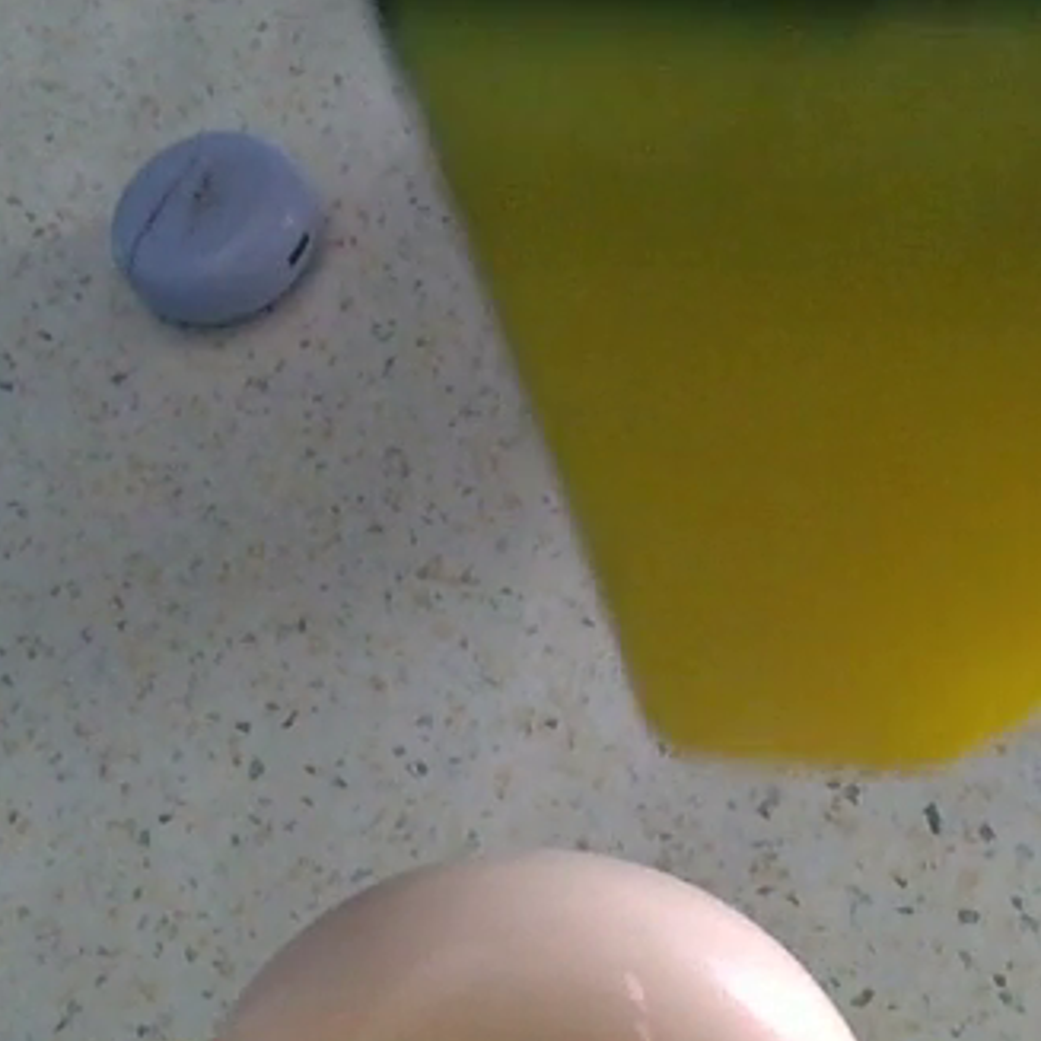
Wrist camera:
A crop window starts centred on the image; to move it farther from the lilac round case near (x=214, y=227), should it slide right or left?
right

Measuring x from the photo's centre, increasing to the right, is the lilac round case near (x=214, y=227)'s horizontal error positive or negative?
negative

